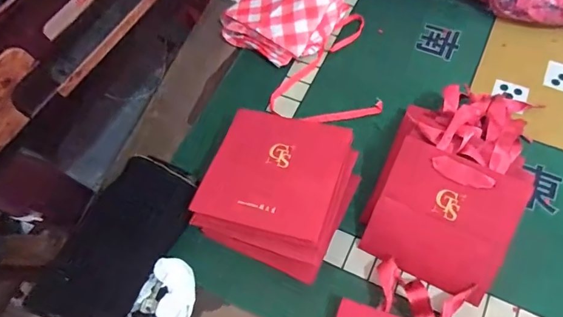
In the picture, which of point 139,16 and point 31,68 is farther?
point 139,16

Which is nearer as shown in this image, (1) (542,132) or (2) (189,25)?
(1) (542,132)

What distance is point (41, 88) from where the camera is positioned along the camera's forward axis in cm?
41.5

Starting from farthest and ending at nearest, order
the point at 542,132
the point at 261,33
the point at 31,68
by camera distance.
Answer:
the point at 261,33 > the point at 542,132 > the point at 31,68

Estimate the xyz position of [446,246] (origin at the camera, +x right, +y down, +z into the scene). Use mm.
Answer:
(175, 93, 417)

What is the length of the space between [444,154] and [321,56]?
24.3 cm

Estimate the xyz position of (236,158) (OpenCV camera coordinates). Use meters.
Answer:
(-0.048, 0.000, 0.453)

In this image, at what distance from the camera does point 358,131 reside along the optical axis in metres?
0.51

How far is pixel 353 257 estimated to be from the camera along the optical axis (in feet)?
1.50

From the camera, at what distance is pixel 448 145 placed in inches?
16.58

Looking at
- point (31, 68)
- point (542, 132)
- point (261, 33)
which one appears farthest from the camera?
point (261, 33)

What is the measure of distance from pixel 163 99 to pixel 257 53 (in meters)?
0.15

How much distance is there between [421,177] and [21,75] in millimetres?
391

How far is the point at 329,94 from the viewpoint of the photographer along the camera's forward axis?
564mm

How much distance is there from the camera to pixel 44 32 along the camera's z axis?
0.39 metres

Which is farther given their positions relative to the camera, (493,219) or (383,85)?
(383,85)

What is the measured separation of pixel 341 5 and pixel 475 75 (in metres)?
0.21

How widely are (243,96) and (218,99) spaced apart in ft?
0.12

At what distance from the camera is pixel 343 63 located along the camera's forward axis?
57.5cm

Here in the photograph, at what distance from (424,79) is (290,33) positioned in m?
0.20

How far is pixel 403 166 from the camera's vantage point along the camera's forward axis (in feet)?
1.41

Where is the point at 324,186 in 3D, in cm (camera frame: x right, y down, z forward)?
(4.7, 3.0, 43.3)

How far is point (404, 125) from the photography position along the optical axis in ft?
1.54
